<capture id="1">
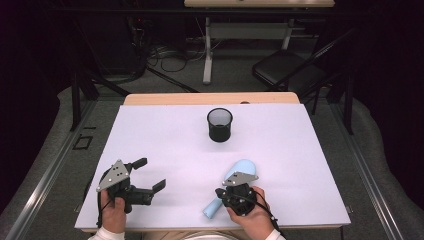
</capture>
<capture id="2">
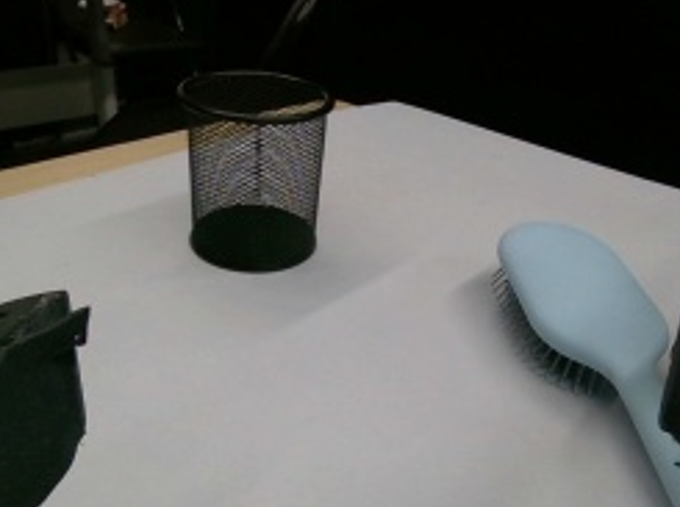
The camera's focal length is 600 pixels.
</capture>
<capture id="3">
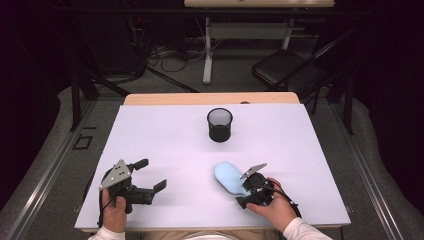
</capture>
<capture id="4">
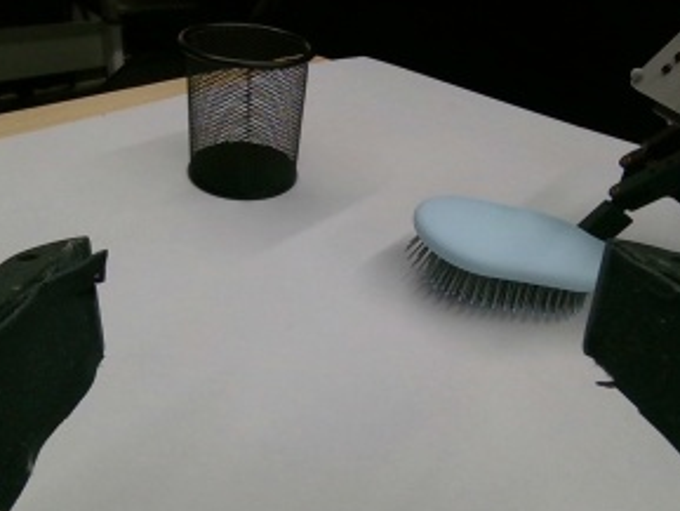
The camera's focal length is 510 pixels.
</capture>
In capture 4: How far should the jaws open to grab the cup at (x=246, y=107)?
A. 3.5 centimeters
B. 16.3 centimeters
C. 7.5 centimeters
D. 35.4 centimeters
C. 7.5 centimeters
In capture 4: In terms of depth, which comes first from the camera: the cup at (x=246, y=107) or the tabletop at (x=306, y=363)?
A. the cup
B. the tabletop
B. the tabletop
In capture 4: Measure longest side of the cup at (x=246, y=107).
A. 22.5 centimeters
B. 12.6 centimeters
B. 12.6 centimeters
